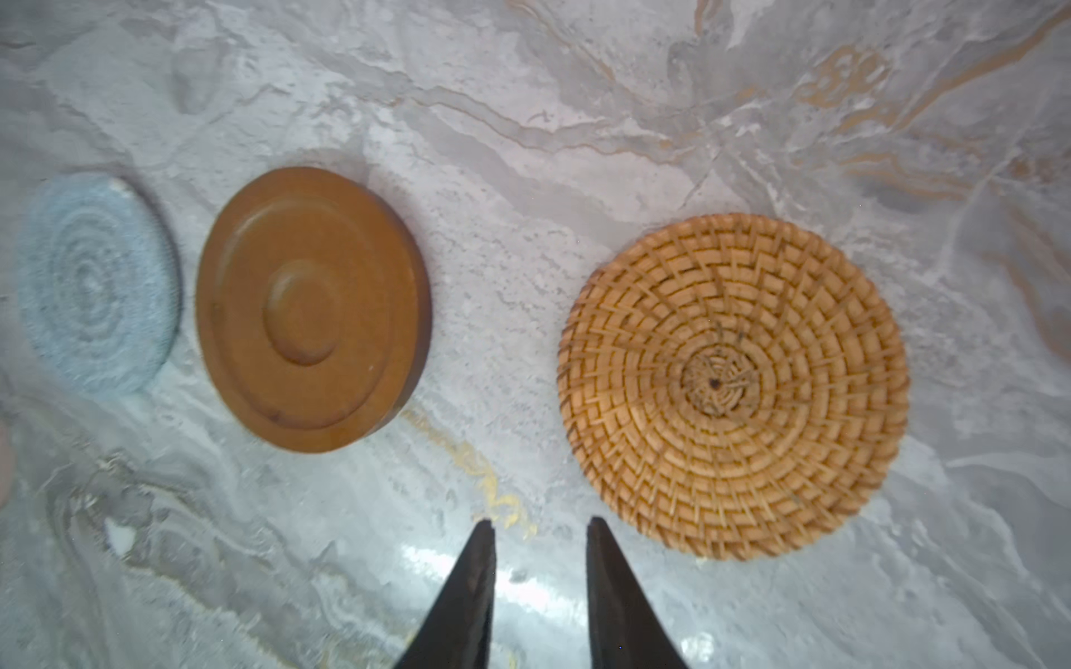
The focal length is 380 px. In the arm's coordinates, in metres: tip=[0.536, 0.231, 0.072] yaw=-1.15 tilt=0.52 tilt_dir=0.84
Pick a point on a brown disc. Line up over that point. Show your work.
Brown disc: pixel (314, 296)
Spot straight below the gripper: (564, 467)
Gap right in the picture ≈ -0.102 m
Gap up in the picture ≈ 0.062 m
Picture right, in the arm's axes = (cos(yaw), sin(yaw)) = (cos(-1.15), sin(-1.15)) = (0.408, -0.913)
Picture up, in the arm's axes = (-sin(yaw), cos(yaw)) = (0.913, 0.408)
Move = gap right × picture right + gap up × picture up = -0.102 × (0.408, -0.913) + 0.062 × (0.913, 0.408) = (0.015, 0.118) m
New position = tip + move = (0.536, 0.231) + (0.015, 0.118) = (0.551, 0.349) m
Length of the move = √(0.015² + 0.118²) = 0.119 m
Lined up before moving (within 0.02 m)? 0.119 ≥ 0.02, so no
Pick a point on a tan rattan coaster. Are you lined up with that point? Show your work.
Tan rattan coaster: pixel (734, 382)
Spot straight below the gripper: (564, 467)
Gap right in the picture ≈ 0.058 m
Gap up in the picture ≈ 0.032 m
Picture right, in the arm's axes = (cos(yaw), sin(yaw)) = (cos(-1.15), sin(-1.15)) = (0.408, -0.913)
Picture up, in the arm's axes = (-sin(yaw), cos(yaw)) = (0.913, 0.408)
Move = gap right × picture right + gap up × picture up = 0.058 × (0.408, -0.913) + 0.032 × (0.913, 0.408) = (0.053, -0.040) m
New position = tip + move = (0.536, 0.231) + (0.053, -0.040) = (0.589, 0.191) m
Length of the move = √(0.053² + (-0.040)²) = 0.066 m
Lined up (within 0.02 m)? 0.066 ≥ 0.02, so no
